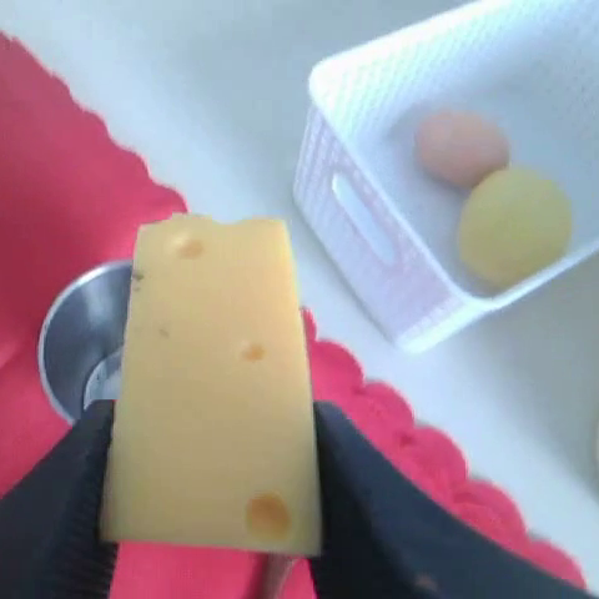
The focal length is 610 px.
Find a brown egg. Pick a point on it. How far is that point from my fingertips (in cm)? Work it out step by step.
Where the fingertips would meet: pixel (218, 447), depth ≈ 12.0 cm
Brown egg: pixel (459, 146), depth ≈ 37.5 cm
Forward = object depth − fingertip depth = 37.5 − 12.0 = 25.5 cm
Right of the fingertips ≈ 15.0 cm
Down from the fingertips ≈ -11.1 cm
Total distance = √(forward² + right² + down²) = √(25.5² + 15.0² + (-11.1)²) = 31.6 cm
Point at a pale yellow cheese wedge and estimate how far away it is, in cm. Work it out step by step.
Position in the image: (214, 458)
Edge pixels: (123, 375), (310, 389)
Size in pixels = √((310 − 123)² + (389 − 375)²) = 188 px
Physical size ≈ 3.3 cm
Depth = focal length × physical size / size in pixels = 610 × 3.3 / 188 = 10.7 cm
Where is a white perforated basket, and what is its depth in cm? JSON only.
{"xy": [527, 63], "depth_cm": 41.9}
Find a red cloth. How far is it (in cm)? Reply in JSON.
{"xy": [10, 186], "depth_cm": 37.3}
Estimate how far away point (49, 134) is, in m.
0.392
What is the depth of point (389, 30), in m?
0.460
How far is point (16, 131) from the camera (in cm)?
39.0
